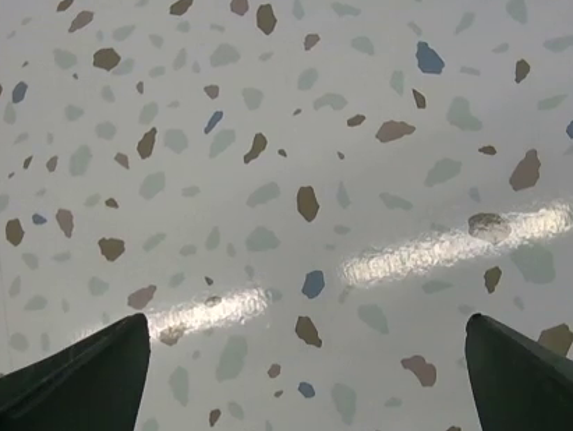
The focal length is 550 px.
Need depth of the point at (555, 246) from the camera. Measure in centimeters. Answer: 26.4 cm.
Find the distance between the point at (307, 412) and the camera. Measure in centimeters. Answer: 28.4 cm.
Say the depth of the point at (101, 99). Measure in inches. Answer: 14.6 in.
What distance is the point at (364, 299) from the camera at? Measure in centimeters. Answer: 28.8 cm.
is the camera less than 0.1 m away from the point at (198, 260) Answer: Nope.
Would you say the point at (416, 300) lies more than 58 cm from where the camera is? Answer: Nope.
